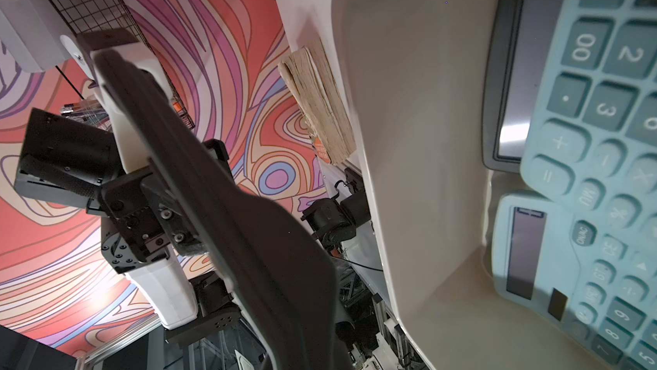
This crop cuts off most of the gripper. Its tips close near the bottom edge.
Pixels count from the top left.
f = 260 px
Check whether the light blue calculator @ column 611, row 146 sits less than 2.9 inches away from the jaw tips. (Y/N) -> N.
